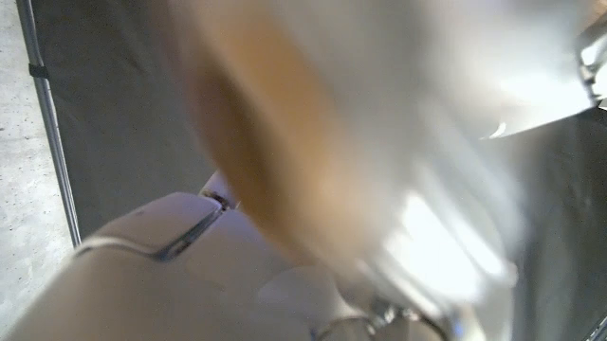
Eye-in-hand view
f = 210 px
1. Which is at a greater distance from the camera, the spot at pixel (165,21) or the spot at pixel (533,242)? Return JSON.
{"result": "spot at pixel (533,242)"}
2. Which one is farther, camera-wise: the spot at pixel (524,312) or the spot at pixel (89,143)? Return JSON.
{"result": "spot at pixel (524,312)"}
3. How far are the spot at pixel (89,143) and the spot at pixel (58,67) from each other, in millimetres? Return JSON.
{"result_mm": 158}
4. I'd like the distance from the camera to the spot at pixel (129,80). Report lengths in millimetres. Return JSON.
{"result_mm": 461}
